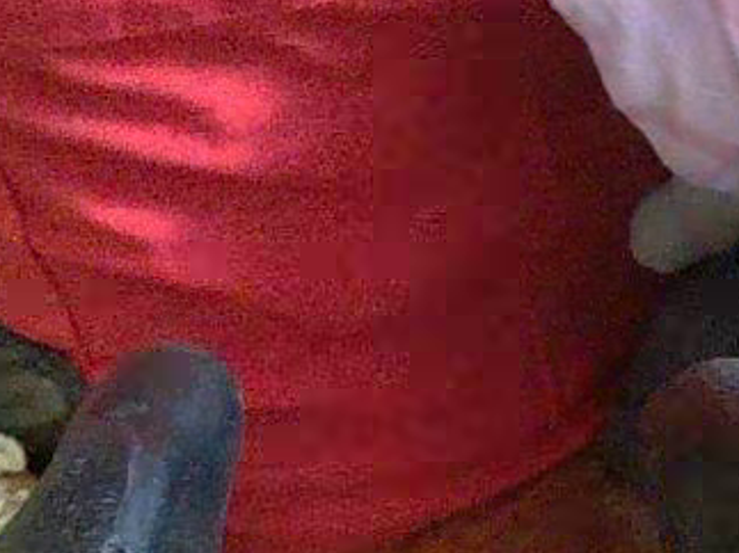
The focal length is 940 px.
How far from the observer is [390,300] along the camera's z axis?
465mm

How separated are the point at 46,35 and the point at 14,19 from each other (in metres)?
0.01

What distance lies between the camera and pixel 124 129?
316 millimetres

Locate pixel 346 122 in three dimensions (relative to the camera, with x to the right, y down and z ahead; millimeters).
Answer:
(-9, -59, 364)

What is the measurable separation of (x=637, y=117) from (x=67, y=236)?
0.743ft

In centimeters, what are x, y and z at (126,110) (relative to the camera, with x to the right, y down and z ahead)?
(-8.0, -5.4, 31.0)

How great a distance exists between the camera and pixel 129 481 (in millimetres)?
70

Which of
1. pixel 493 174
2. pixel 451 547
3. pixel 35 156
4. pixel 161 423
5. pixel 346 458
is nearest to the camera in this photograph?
pixel 161 423

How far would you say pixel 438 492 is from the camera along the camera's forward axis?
611 millimetres

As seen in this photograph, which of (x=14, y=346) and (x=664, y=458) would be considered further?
(x=14, y=346)

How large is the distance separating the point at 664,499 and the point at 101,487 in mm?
62

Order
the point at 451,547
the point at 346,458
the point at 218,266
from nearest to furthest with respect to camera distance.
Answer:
the point at 218,266 < the point at 346,458 < the point at 451,547

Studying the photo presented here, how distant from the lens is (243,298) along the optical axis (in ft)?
1.34

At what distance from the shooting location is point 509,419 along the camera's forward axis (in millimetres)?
605

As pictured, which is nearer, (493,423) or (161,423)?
(161,423)

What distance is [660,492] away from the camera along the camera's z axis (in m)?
0.10

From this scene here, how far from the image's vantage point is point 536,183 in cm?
48.0

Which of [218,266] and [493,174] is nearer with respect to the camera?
[218,266]

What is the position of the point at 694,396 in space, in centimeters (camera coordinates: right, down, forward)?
(3.3, 1.2, 9.4)

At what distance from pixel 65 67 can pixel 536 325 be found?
35.9cm

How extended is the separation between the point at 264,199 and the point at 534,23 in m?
0.13

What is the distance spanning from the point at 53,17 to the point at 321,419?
288 millimetres

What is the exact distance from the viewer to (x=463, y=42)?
368 millimetres
